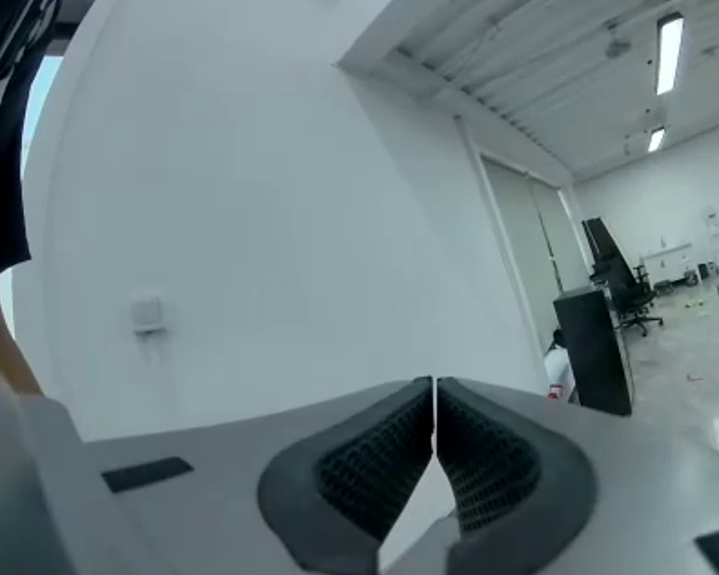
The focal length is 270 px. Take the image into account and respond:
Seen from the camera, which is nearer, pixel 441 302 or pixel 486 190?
pixel 441 302

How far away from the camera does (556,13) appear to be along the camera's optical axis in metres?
0.904

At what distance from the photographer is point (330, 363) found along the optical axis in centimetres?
92.8

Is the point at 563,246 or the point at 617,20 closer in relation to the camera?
the point at 617,20

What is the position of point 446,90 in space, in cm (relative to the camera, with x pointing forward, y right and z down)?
(148.2, 52.9, -133.1)

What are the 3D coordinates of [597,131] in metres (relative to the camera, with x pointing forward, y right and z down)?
(2.332, 3.066, -2.027)

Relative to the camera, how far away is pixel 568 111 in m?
1.982

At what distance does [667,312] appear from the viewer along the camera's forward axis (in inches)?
94.56

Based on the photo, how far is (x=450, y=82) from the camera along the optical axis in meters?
1.492

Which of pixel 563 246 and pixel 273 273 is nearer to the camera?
pixel 273 273

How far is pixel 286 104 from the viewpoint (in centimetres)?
98.8

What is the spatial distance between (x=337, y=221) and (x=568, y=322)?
1880mm

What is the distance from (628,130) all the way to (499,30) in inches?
124.23

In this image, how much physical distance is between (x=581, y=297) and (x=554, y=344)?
107.0 cm

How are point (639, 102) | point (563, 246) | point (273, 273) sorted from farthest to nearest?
point (563, 246), point (639, 102), point (273, 273)

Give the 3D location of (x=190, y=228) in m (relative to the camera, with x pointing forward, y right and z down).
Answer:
(0.763, -0.496, -0.154)

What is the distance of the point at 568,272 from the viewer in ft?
10.496

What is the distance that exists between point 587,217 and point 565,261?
5.224 ft

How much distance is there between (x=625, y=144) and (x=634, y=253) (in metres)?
1.994

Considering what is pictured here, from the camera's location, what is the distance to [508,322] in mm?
1603

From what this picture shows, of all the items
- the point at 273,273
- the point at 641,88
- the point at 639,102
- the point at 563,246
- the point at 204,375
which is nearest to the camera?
the point at 204,375

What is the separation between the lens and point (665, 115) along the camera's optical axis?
1.761 metres

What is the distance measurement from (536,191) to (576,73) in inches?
73.83
